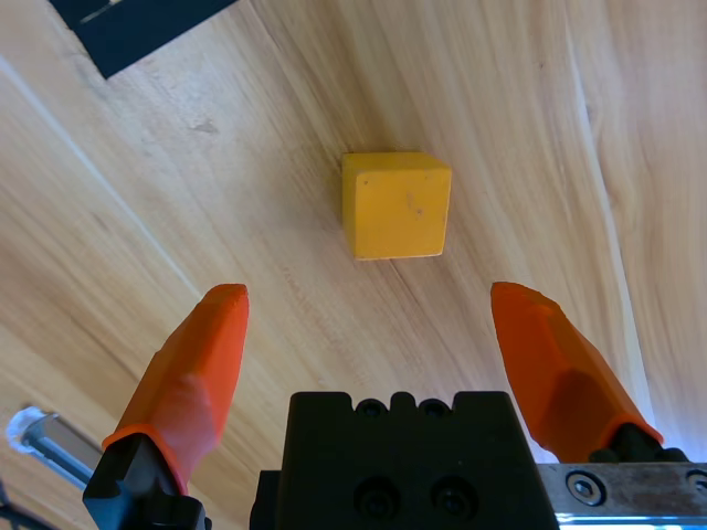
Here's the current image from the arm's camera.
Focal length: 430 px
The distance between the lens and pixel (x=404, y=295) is 24.6 cm.
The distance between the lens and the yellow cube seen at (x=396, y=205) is 17.8 cm.
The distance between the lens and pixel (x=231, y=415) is 26.7 cm.
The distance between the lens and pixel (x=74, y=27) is 16.6 cm.
